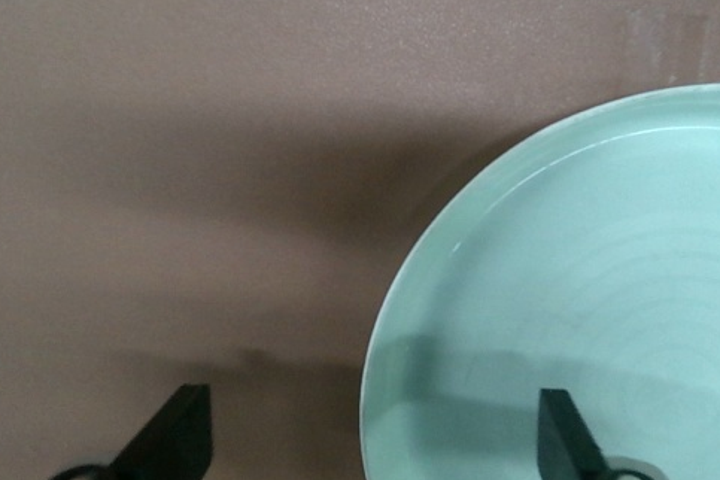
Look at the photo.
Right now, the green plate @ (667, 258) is 9.3 cm from the gripper tips.
